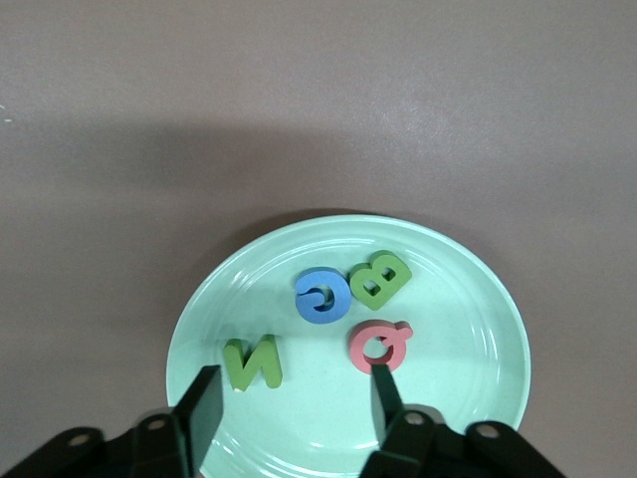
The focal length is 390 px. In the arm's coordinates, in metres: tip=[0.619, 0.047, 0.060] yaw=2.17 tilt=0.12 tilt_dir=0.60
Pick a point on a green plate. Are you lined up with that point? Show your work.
Green plate: at (309, 427)
Where the gripper would land: (300, 322)
Error right in the image ~ 0.003 m
Error up in the image ~ -0.071 m
Image right, in the arm's axes = (cos(yaw), sin(yaw)) = (cos(2.17), sin(2.17)) = (-0.564, 0.826)
Image up, in the arm's axes = (-sin(yaw), cos(yaw)) = (-0.826, -0.564)
Move = error right * image right + error up * image up = 0.003 * (-0.564, 0.826) + (-0.071) * (-0.826, -0.564) = (0.057, 0.043) m
New position = tip + move = (0.619, 0.047) + (0.057, 0.043) = (0.676, 0.090) m
Length of the move = sqrt(0.057**2 + 0.043**2) = 0.071 m
Lined up (within 0.02 m)? 0.071 >= 0.02, so no
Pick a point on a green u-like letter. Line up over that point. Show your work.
Green u-like letter: at (264, 358)
Where the gripper would land: (300, 322)
Error right in the image ~ -0.022 m
Error up in the image ~ -0.019 m
Image right, in the arm's axes = (cos(yaw), sin(yaw)) = (cos(2.17), sin(2.17)) = (-0.564, 0.826)
Image up, in the arm's axes = (-sin(yaw), cos(yaw)) = (-0.826, -0.564)
Move = error right * image right + error up * image up = -0.022 * (-0.564, 0.826) + (-0.019) * (-0.826, -0.564) = (0.028, -0.007) m
New position = tip + move = (0.619, 0.047) + (0.028, -0.007) = (0.647, 0.040) m
Length of the move = sqrt(0.028**2 + (-0.007)**2) = 0.029 m
Lined up to begin with (within 0.02 m)? 0.029 >= 0.02, so no
